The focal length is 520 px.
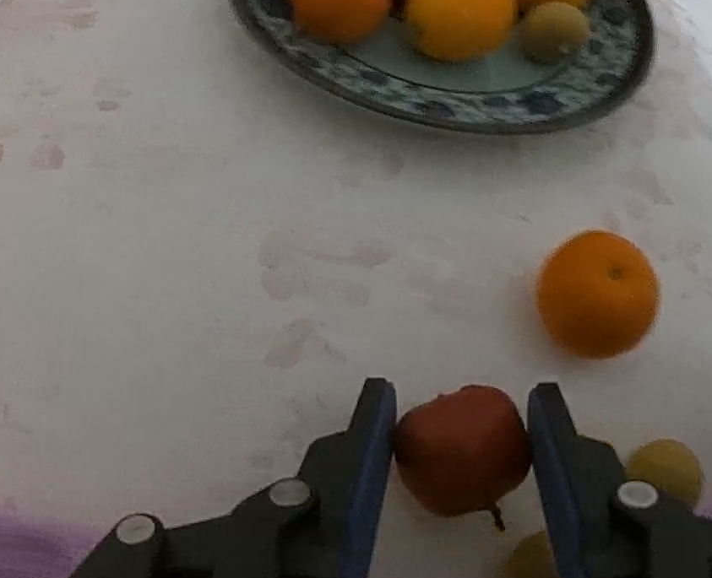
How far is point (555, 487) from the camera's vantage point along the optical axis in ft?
0.273

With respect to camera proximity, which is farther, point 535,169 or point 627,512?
point 535,169

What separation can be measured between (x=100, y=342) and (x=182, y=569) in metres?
0.085

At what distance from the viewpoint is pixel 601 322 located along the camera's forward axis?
0.397 ft

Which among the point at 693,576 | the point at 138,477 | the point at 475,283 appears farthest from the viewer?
the point at 475,283

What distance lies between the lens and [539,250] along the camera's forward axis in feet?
0.507

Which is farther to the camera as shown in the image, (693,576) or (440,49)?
(440,49)

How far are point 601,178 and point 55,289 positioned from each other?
186 mm

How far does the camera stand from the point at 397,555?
125 mm

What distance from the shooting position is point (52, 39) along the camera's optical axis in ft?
0.549

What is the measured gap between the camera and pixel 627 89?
15.5cm

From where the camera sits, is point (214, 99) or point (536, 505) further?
point (214, 99)

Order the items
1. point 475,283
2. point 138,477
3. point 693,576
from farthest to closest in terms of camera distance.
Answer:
point 475,283 > point 138,477 > point 693,576

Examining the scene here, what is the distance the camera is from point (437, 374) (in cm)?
14.1

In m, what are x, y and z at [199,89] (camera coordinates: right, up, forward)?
(-0.056, 0.066, 0.163)

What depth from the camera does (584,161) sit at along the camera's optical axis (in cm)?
16.6

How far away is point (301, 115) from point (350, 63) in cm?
2.5

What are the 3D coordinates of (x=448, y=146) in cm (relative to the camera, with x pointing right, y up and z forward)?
(2.9, 4.7, 16.3)

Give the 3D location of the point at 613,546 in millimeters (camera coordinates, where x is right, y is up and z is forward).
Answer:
(38, -41, 65)

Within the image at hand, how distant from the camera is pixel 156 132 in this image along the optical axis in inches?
6.19

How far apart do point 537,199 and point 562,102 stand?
0.038 metres

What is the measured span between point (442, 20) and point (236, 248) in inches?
3.74

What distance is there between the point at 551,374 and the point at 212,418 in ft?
0.318
